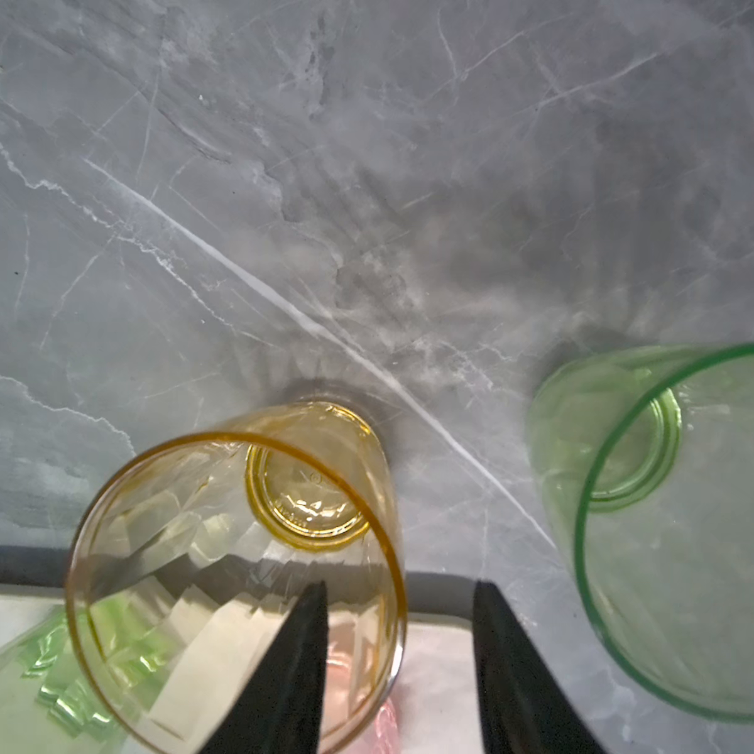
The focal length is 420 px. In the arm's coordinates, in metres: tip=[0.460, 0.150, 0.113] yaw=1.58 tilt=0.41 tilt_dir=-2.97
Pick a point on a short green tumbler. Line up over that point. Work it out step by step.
Short green tumbler: pixel (748, 611)
Going straight down, the gripper lands at: (392, 592)
Gap right in the image ≈ 0.099 m
Gap up in the image ≈ -0.018 m
Image right, in the arm's axes = (cos(yaw), sin(yaw)) = (cos(1.58), sin(1.58)) = (-0.009, 1.000)
Image up, in the arm's axes = (-sin(yaw), cos(yaw)) = (-1.000, -0.009)
Move = gap right × image right + gap up × image up = 0.099 × (-0.009, 1.000) + (-0.018) × (-1.000, -0.009) = (0.017, 0.099) m
Target = tip + move = (0.460, 0.150) + (0.017, 0.099) = (0.477, 0.249) m
Distance to move = √(0.017² + 0.099²) = 0.100 m
Already lined up (within 0.02 m)? 0.100 ≥ 0.02, so no
